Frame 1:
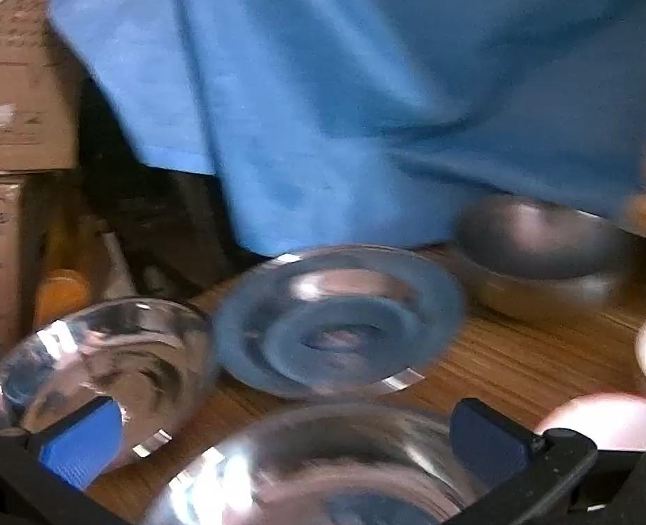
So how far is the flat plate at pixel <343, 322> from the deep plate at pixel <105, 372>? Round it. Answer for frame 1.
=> Approx. 7 in.
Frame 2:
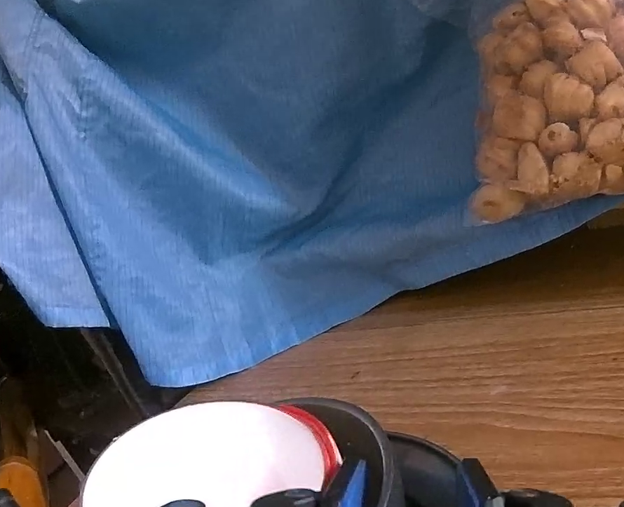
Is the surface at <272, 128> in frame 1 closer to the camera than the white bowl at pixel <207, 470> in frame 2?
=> No.
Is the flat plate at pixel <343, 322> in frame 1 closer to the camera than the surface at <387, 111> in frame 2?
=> Yes.
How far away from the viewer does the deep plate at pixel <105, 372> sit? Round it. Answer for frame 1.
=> Approx. 13 in.
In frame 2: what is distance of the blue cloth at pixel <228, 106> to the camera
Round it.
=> Approx. 17 in.
